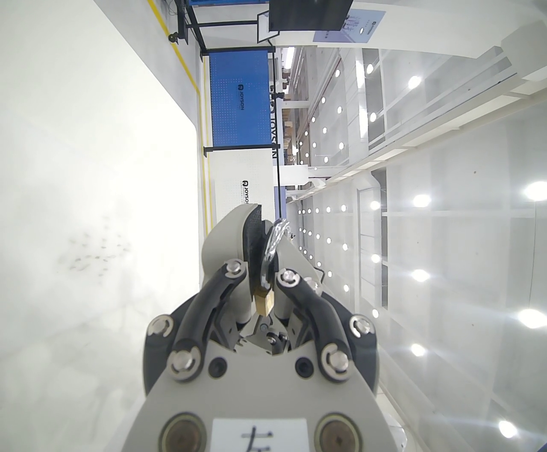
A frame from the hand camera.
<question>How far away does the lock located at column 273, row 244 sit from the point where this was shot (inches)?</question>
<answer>Its depth is about 4.4in.</answer>
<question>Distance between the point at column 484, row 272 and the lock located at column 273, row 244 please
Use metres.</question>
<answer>Just about 4.727m.</answer>
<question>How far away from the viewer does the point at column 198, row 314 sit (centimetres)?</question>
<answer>7.3cm or so.</answer>
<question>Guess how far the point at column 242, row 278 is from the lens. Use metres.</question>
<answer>Approximately 0.090m.</answer>
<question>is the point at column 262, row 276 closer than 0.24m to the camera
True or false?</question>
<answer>true</answer>
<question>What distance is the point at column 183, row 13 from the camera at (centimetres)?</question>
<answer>I'd say 187.9cm.</answer>
